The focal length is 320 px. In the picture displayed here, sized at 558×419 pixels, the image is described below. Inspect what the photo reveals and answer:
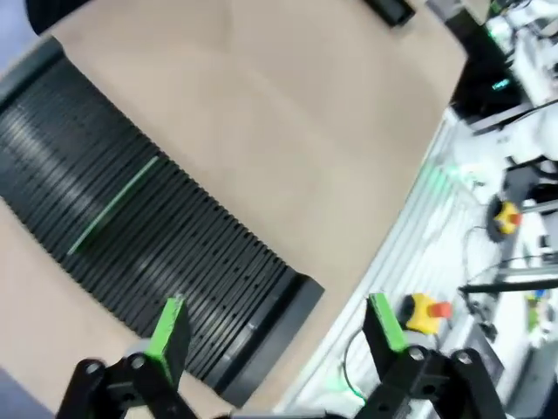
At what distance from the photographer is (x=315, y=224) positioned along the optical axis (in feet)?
1.449

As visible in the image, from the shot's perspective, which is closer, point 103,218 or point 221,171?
point 103,218

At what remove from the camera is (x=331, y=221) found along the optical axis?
0.454m

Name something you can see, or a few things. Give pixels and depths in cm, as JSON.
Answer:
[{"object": "PCB", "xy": [113, 206], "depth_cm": 31.9}, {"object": "rack", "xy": [174, 253], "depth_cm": 34.0}]

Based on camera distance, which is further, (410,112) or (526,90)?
(526,90)

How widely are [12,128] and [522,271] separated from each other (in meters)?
1.236

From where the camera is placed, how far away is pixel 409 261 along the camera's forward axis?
2.307ft

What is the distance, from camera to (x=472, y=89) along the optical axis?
1957 millimetres

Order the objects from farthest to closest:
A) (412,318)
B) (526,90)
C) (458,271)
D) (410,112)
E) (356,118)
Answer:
(526,90)
(458,271)
(412,318)
(410,112)
(356,118)

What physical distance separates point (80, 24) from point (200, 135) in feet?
0.880

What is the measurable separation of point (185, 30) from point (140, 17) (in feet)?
0.251

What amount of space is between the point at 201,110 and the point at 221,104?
30 millimetres

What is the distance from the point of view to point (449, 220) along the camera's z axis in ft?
2.548

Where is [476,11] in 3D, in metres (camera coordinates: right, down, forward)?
(1.082, -1.106, 1.223)

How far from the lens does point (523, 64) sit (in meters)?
1.340

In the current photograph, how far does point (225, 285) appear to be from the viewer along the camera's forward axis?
1.167 ft

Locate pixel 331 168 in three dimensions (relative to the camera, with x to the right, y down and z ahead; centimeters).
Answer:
(8.1, -6.9, 46.9)

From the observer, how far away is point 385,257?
0.675m
